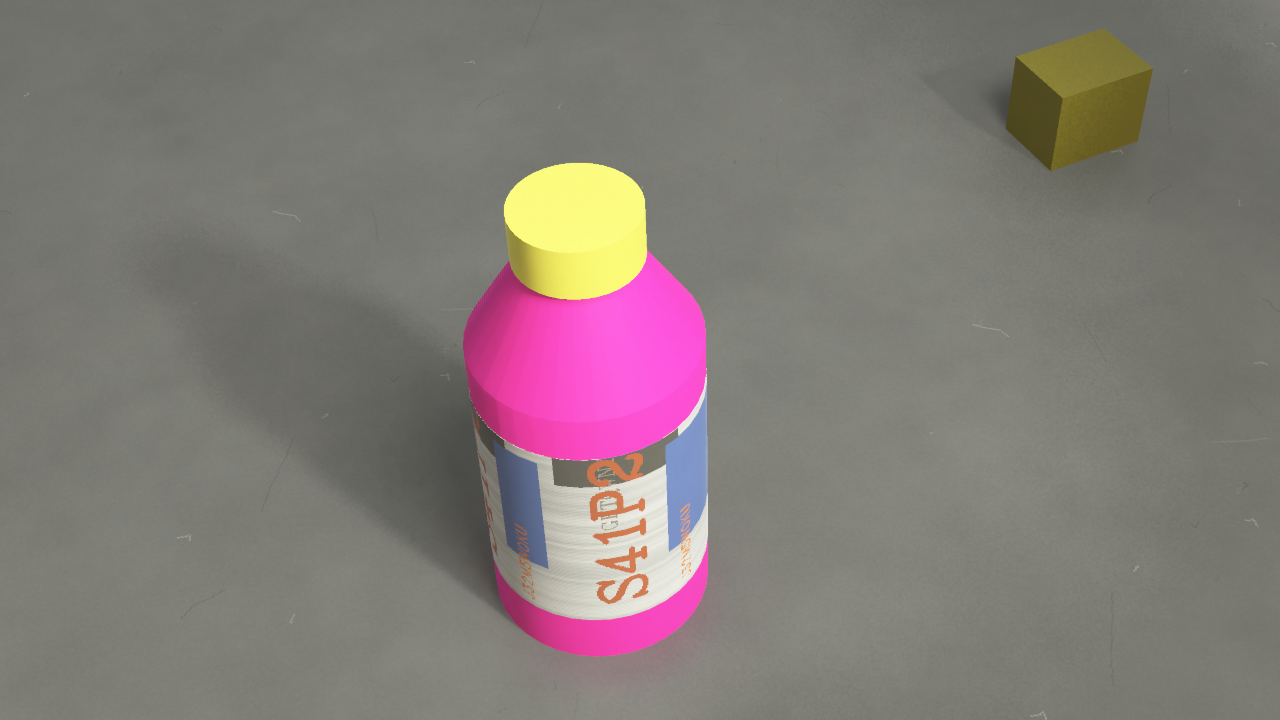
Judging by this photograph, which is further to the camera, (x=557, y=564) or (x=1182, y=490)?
(x=1182, y=490)

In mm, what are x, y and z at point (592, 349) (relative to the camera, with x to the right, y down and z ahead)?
(-10, -2, 370)

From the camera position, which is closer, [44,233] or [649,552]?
[649,552]

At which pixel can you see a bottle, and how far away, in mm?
[590, 419], 373 mm

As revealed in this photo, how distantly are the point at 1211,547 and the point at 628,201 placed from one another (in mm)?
191

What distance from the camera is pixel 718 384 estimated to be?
0.50m

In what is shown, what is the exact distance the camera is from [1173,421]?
1.586 feet

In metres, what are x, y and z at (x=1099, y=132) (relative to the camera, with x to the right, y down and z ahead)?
(0.149, -0.074, 0.563)

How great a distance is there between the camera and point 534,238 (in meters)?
0.36

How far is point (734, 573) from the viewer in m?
0.45

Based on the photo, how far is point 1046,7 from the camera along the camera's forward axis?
2.075 feet

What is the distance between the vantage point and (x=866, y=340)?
511 mm

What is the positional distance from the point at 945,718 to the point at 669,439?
0.327 feet

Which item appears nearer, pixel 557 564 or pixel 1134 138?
pixel 557 564

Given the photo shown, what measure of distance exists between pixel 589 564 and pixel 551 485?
0.03m

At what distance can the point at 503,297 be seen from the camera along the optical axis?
0.38 meters

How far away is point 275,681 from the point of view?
0.43 m

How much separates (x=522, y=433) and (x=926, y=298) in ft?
0.60
